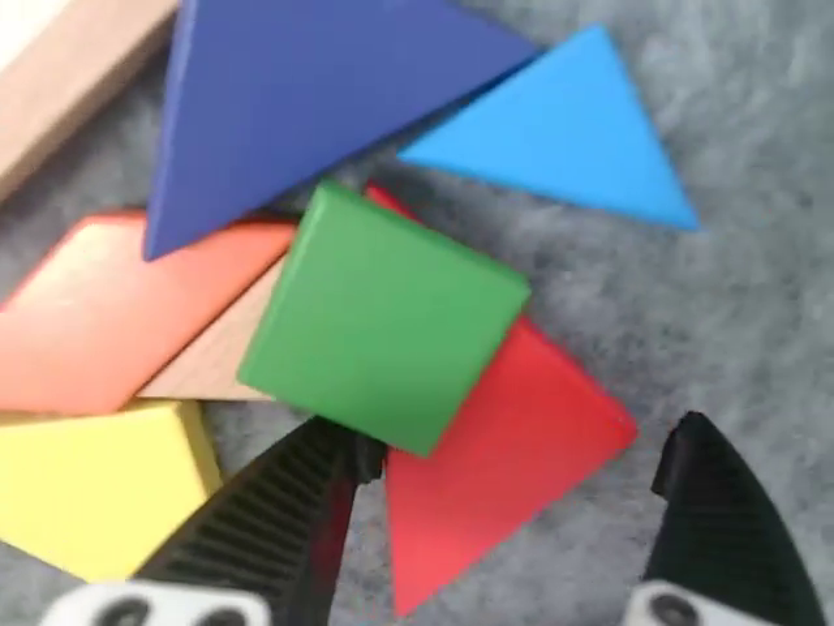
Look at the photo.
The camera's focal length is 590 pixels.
**Question:** Does the green square @ 388,316 measure less than 7 cm from side to side?
**Answer:** yes

**Question:** Seen from the camera, which is farther off, the red triangle @ 537,427 or the green square @ 388,316?
**Answer:** the red triangle

